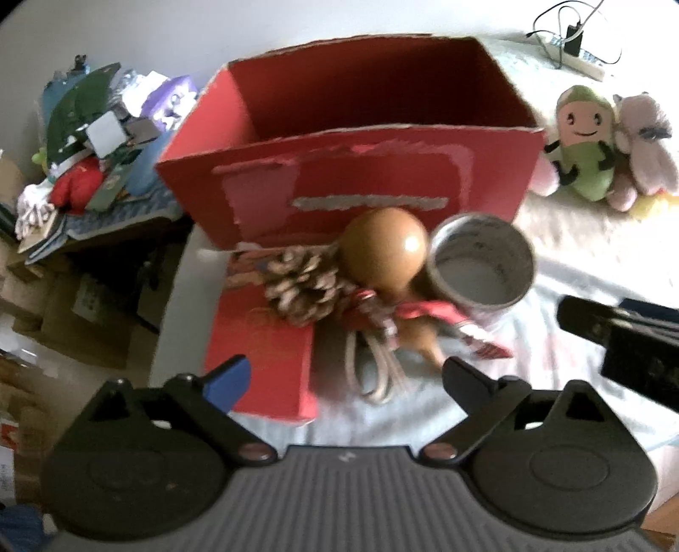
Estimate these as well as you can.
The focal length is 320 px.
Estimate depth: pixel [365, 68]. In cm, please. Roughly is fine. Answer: ~31 cm.
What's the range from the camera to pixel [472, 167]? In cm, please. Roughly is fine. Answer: ~20 cm.
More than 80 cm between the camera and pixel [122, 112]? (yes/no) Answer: No.
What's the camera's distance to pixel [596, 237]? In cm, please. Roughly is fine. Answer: ~27 cm.
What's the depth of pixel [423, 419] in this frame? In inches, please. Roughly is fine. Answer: ~9 in.
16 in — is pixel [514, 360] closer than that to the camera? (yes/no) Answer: Yes.
